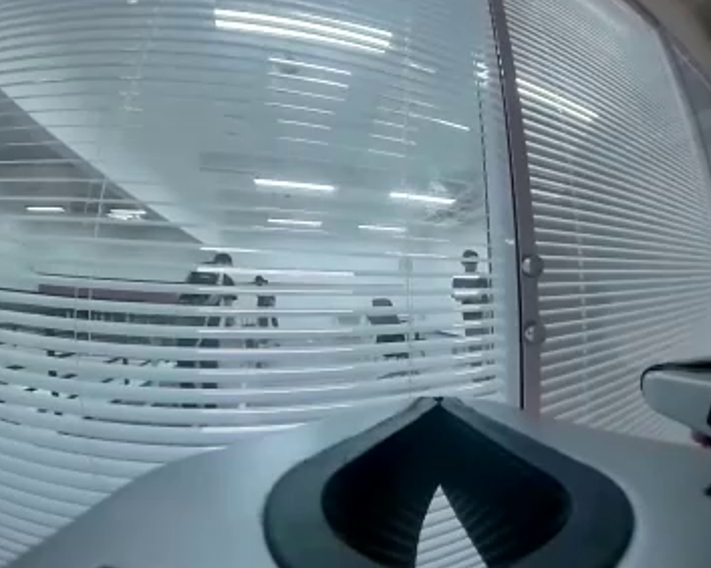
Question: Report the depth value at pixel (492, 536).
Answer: 7.4 centimetres.

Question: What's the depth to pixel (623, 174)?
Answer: 46.3 centimetres.

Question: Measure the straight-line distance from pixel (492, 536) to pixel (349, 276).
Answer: 28.2 centimetres.

